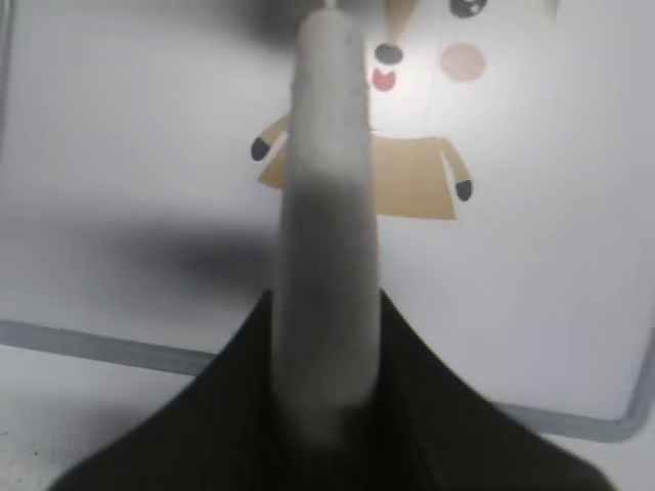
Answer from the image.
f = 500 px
Question: What's the distance to the spot at [637, 453] from the camera position? Give it in inches. Leave out the unit.
Answer: 6.5

Question: I want to know how far the spot at [602, 233] is from the camera. Give it in inches. Leave out the unit.
Answer: 6.0

Question: How far back from the lens is the spot at [171, 445]? Give it in inches. Leave out the unit.
Answer: 2.5

Question: The spot at [258, 155] is how far from the camera? Give it in inches. Leave out the unit.
Answer: 5.9

Question: Estimate the distance between the camera and the spot at [151, 260]. Give it in inches. Leave out the unit.
Answer: 6.1

Question: Between the spot at [48, 254] and the spot at [333, 322], what's closest to the camera?
Answer: spot at [333, 322]

Question: distance the spot at [171, 445] and the spot at [602, 233]
Give it in inches. Leave out the unit.
Answer: 5.4

Question: Please determine how far apart the spot at [637, 453] and the spot at [151, 260] are. Give it in inches. Leave out the unit.
Answer: 6.6

